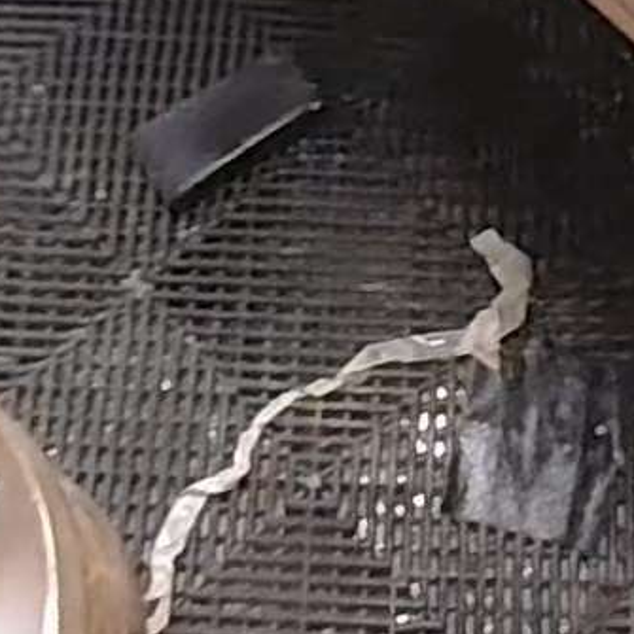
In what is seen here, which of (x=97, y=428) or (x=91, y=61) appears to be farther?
(x=91, y=61)

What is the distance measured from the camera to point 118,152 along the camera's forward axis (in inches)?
37.00

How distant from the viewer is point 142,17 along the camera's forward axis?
971 millimetres

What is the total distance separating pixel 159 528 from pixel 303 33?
0.40 meters

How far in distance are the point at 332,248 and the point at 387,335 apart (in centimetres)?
8.1

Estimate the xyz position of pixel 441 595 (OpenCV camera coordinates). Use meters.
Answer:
(0.086, 0.192, 0.821)

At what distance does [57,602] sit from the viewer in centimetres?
54.9

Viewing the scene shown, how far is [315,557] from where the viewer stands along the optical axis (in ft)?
2.74

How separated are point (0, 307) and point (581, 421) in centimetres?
43.5

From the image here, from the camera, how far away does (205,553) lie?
84.0 centimetres

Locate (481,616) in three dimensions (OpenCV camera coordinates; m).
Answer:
(0.113, 0.205, 0.815)

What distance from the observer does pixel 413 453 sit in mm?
851

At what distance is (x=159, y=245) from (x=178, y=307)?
5.2cm

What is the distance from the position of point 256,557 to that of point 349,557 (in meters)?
0.07

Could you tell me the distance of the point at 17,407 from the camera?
2.915 ft

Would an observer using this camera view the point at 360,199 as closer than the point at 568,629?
No

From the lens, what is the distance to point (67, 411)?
0.88 metres

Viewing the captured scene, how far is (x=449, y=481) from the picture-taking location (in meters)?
0.84

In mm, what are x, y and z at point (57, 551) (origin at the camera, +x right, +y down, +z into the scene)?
(-118, 107, 556)

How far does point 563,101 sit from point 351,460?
32.7 centimetres

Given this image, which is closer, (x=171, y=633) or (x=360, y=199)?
(x=171, y=633)
